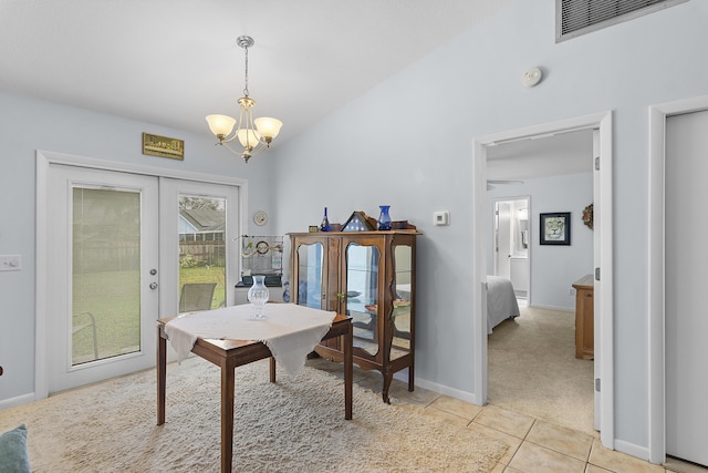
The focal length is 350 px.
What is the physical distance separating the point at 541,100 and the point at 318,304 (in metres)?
2.41

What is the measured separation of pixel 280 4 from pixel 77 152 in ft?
6.95

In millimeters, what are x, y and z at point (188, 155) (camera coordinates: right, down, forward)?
(-1720, -840, 3627)

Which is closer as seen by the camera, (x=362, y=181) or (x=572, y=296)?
(x=362, y=181)

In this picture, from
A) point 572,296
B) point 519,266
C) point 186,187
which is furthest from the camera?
point 519,266

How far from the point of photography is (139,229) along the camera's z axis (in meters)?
3.35

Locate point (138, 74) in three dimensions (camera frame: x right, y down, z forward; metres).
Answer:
(-1.62, -1.22, 2.63)

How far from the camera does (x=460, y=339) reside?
2.72 metres

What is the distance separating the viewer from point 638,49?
6.60 ft

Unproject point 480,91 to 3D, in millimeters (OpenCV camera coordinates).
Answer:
(953, -1090, 2623)

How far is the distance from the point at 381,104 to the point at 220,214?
2.15 m

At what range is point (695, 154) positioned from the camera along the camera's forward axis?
6.29 ft

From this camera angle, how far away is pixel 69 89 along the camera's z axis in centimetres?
266

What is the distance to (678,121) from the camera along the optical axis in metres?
1.95

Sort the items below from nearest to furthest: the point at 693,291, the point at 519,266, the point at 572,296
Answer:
the point at 693,291 < the point at 572,296 < the point at 519,266

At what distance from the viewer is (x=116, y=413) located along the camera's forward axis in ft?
8.16

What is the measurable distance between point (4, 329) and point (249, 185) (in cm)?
245

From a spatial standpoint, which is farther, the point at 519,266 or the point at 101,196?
the point at 519,266

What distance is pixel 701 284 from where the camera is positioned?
1898 mm

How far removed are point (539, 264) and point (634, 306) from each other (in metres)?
4.39

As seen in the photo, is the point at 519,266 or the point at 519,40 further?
the point at 519,266

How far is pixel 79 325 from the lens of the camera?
3025mm

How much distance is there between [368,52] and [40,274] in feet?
10.2
